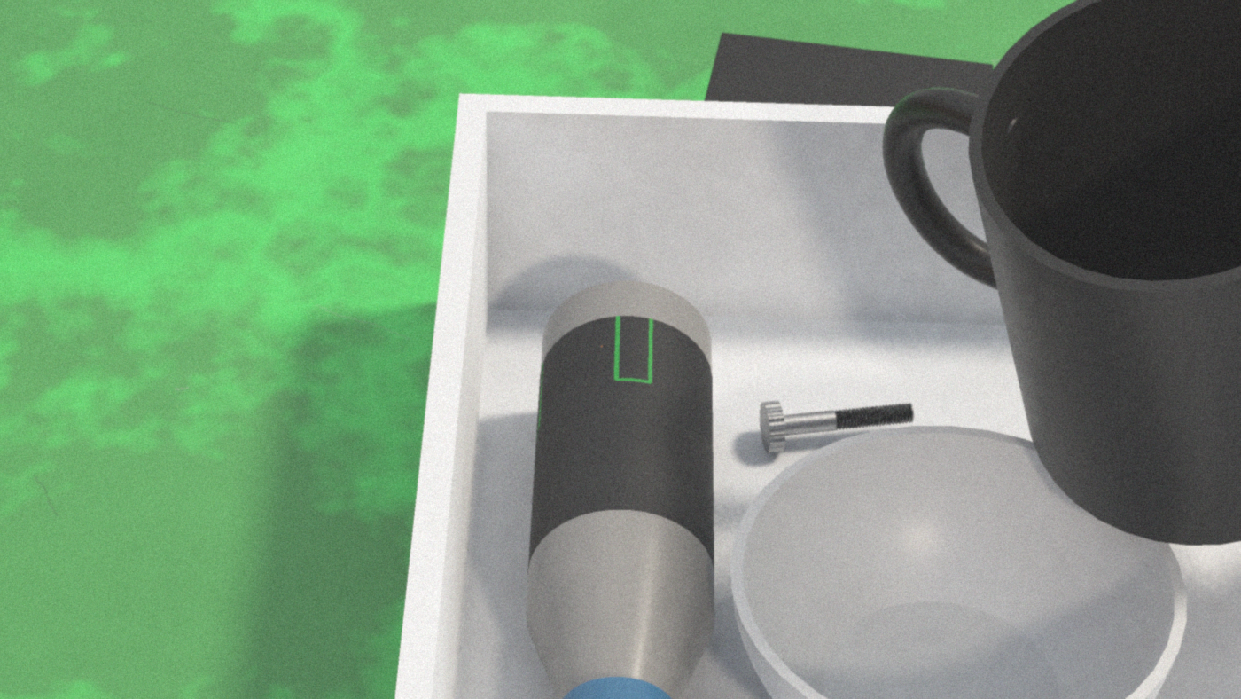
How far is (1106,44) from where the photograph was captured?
0.662m

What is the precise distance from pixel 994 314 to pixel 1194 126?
0.140 metres

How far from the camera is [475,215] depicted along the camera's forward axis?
28.99 inches

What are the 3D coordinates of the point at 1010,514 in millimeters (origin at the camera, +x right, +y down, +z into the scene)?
(102, 43, 724)

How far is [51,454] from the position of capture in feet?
2.531

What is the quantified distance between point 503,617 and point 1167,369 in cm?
19.5

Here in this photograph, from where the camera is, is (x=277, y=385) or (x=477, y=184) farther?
(x=277, y=385)

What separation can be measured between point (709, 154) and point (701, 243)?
1.26 inches

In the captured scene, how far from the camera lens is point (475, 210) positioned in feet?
2.421

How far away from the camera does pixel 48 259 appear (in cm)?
83.7

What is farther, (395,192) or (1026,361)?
(395,192)

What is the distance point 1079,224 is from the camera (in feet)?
2.326

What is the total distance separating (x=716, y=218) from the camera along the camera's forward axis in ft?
2.611

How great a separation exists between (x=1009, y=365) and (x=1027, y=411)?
110mm

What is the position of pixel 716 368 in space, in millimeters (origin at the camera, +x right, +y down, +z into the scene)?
(28, 6, 802)

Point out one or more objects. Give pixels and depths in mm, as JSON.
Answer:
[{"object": "bolt", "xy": [824, 420], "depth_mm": 772}]

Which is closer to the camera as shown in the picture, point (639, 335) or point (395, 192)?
point (639, 335)

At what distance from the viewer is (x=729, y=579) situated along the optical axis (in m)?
0.737
